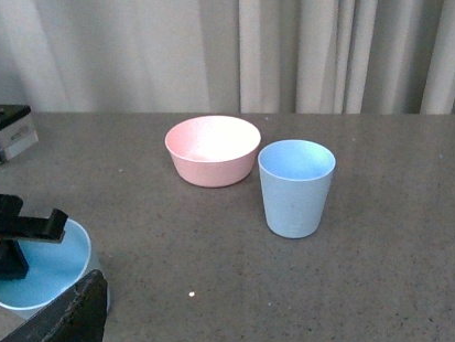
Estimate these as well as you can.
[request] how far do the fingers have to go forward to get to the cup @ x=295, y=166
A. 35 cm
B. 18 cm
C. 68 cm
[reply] A
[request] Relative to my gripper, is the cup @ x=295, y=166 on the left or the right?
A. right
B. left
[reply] A
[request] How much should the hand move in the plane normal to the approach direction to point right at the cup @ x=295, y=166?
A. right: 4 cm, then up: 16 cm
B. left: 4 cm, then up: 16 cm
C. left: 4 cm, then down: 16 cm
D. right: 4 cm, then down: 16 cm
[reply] D
